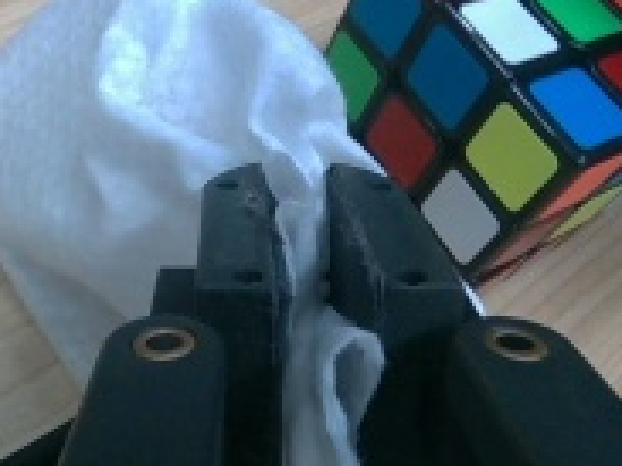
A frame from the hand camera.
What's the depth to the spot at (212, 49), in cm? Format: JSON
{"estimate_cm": 9.8}
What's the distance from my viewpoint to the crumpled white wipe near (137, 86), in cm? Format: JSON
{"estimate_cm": 9.7}
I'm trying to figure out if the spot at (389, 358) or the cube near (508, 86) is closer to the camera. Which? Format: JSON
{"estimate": "spot at (389, 358)"}
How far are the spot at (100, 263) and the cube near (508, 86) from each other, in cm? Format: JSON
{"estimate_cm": 7.1}
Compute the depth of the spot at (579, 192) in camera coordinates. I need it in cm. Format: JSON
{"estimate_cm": 13.2}
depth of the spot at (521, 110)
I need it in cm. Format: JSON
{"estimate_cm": 12.3}
